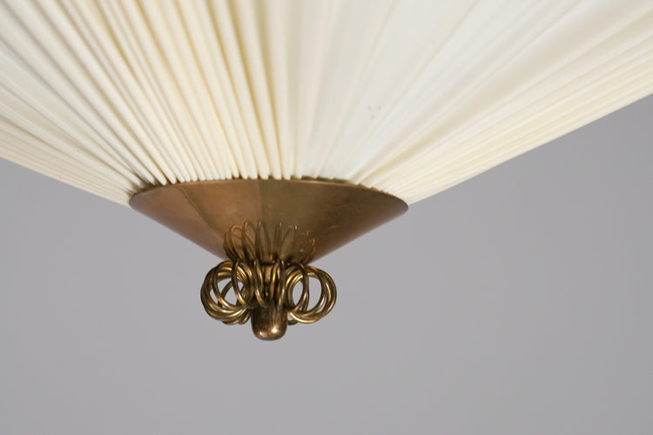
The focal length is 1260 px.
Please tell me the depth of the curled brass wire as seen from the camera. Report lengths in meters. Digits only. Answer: 0.432
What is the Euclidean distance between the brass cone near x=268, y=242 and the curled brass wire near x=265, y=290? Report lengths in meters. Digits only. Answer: 0.017
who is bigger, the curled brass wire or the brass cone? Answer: brass cone
